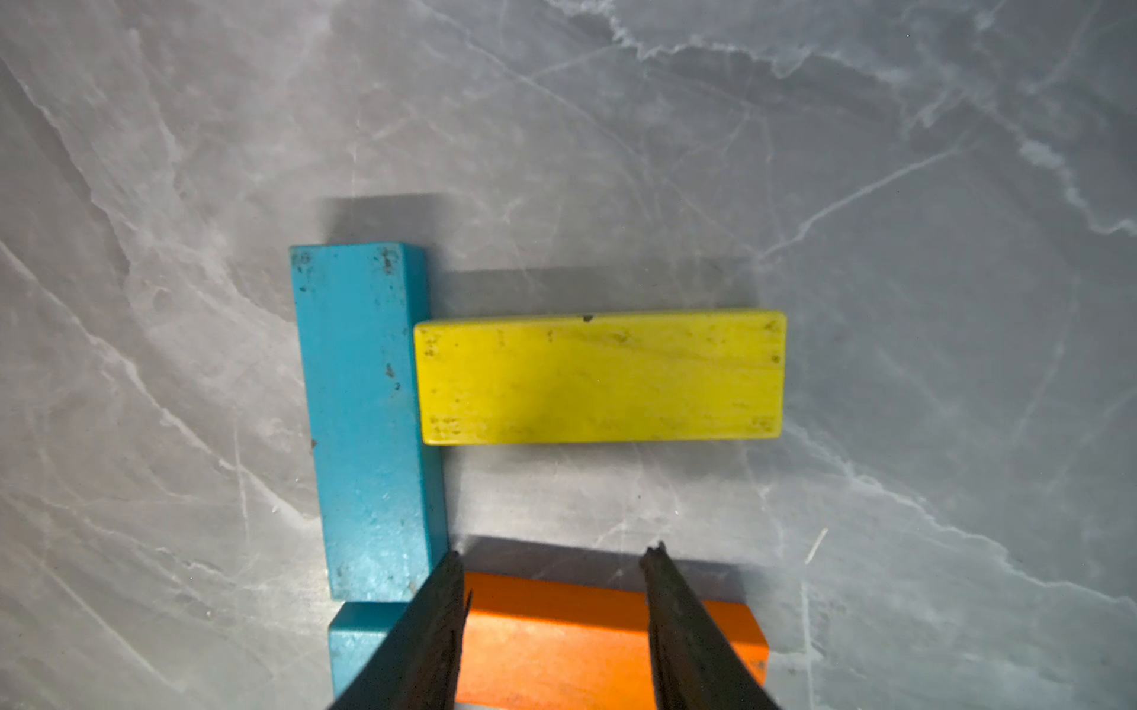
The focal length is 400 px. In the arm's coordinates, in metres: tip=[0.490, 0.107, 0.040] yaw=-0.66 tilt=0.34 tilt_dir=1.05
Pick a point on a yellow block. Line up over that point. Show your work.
Yellow block: at (610, 376)
Where the gripper would land: (563, 516)
Error right in the image ≈ 0.012 m
Error up in the image ≈ 0.043 m
Image right, in the arm's axes = (cos(yaw), sin(yaw)) = (cos(-0.66), sin(-0.66)) = (0.790, -0.613)
Image up, in the arm's axes = (-sin(yaw), cos(yaw)) = (0.613, 0.790)
Move = error right × image right + error up × image up = 0.012 × (0.790, -0.613) + 0.043 × (0.613, 0.790) = (0.036, 0.027) m
Goal = tip + move = (0.490, 0.107) + (0.036, 0.027) = (0.526, 0.134) m
Length of the move = √(0.036² + 0.027²) = 0.045 m
Lined up to begin with (within 0.02 m)? 0.045 ≥ 0.02, so no
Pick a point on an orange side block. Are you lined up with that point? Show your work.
Orange side block: at (554, 642)
Where the gripper would land: (563, 516)
Error right in the image ≈ -0.001 m
Error up in the image ≈ -0.028 m
Image right, in the arm's axes = (cos(yaw), sin(yaw)) = (cos(-0.66), sin(-0.66)) = (0.790, -0.613)
Image up, in the arm's axes = (-sin(yaw), cos(yaw)) = (0.613, 0.790)
Move = error right × image right + error up × image up = -0.001 × (0.790, -0.613) + (-0.028) × (0.613, 0.790) = (-0.018, -0.022) m
Goal = tip + move = (0.490, 0.107) + (-0.018, -0.022) = (0.472, 0.085) m
Length of the move = √((-0.018)² + (-0.022)²) = 0.028 m
Lined up (within 0.02 m)? 0.028 ≥ 0.02, so no
